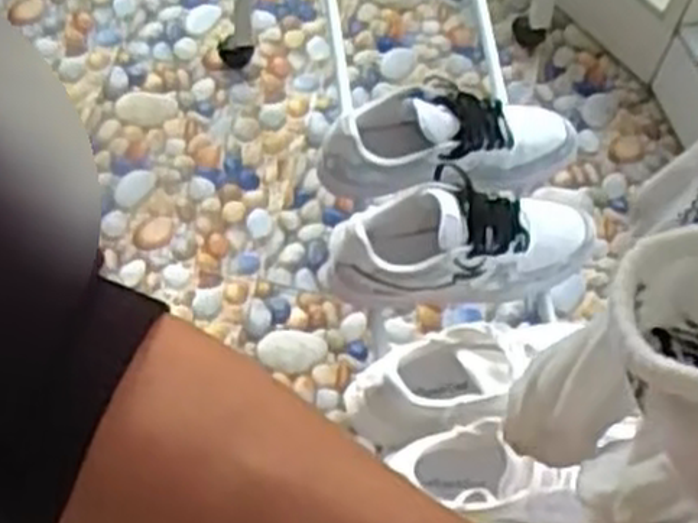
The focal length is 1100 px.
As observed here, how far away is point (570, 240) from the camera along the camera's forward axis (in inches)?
45.13

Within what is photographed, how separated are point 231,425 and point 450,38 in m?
1.354

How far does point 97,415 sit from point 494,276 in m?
0.858

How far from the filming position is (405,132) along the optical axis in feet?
4.013

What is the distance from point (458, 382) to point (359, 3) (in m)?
0.734

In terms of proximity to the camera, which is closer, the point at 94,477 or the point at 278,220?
the point at 94,477

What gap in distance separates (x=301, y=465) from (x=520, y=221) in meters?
0.858

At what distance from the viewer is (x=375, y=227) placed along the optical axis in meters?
1.175

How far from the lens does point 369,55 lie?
1559mm

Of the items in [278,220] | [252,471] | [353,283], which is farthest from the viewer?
[278,220]

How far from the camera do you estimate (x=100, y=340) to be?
12.65 inches

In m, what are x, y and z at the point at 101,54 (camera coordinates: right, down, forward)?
(-0.353, -0.296, 1.570)

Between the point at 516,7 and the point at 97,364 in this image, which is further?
the point at 516,7

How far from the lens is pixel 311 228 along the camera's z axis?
1.431 m

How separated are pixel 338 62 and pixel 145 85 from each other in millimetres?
284

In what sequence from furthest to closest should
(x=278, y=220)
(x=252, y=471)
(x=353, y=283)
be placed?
(x=278, y=220) > (x=353, y=283) > (x=252, y=471)

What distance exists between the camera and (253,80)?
1550 mm

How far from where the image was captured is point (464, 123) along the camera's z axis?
1172 mm

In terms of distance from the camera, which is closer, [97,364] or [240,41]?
[97,364]

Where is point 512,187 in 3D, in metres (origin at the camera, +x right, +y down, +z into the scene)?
(0.187, -0.085, 1.253)

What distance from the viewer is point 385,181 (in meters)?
1.175

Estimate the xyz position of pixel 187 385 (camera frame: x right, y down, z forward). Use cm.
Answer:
(-4.8, 3.6, 32.6)

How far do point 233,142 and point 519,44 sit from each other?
0.431m
